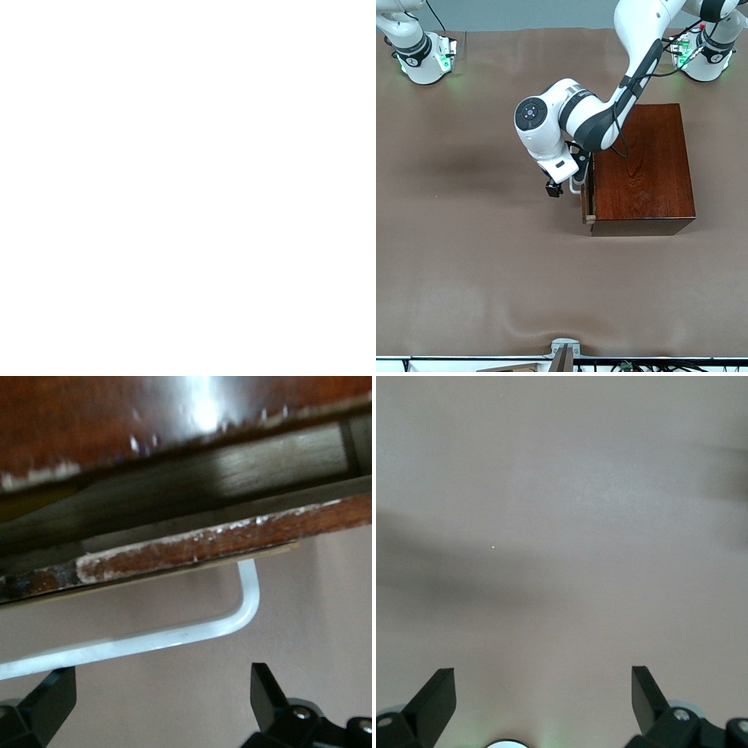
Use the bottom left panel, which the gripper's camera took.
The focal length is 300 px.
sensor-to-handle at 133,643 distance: 0.135 m
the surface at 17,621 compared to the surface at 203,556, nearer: the surface at 203,556
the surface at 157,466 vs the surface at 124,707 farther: the surface at 124,707
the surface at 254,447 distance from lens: 0.219 m
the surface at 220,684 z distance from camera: 0.281 m
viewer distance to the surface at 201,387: 0.074 m
